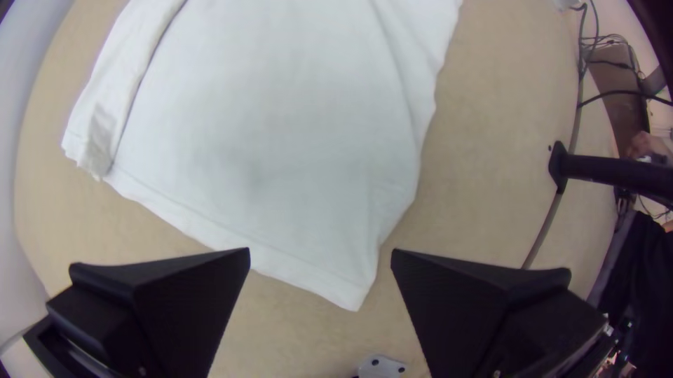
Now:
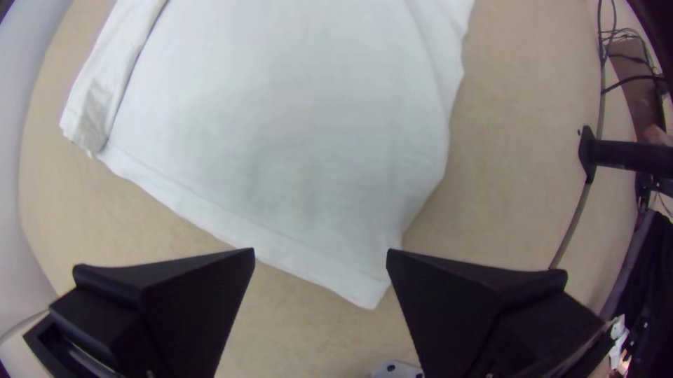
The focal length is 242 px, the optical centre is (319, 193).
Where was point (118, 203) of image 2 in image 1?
[126, 221]
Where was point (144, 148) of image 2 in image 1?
[150, 173]
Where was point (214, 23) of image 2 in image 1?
[211, 58]
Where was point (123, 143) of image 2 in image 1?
[128, 167]
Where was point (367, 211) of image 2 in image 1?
[348, 228]
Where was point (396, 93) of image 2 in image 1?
[373, 126]
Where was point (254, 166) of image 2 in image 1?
[251, 192]
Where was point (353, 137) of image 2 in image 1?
[335, 166]
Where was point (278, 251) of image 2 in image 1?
[273, 263]
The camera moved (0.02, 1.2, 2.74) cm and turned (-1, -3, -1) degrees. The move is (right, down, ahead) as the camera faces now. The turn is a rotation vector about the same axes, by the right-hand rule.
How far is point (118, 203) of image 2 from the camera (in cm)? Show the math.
Match in image 1: (126, 221)
Lens distortion: too large to triangulate
Depth ≈ 15.8 cm
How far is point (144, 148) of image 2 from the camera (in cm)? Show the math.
Match in image 1: (150, 173)
Lens distortion: too large to triangulate
Depth ≈ 15.0 cm
